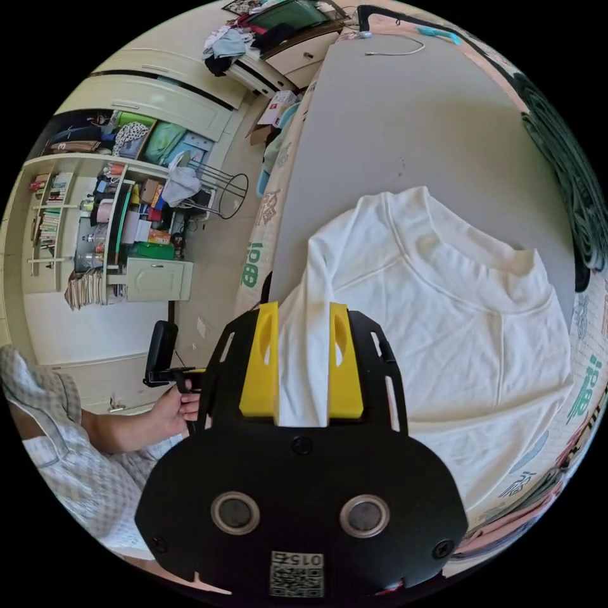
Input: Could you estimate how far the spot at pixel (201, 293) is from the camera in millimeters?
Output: 1493 millimeters
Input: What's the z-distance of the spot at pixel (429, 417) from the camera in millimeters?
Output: 148 millimeters
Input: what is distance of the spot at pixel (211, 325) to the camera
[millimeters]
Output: 1387 millimeters
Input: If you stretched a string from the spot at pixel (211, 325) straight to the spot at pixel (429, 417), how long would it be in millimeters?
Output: 1542 millimeters
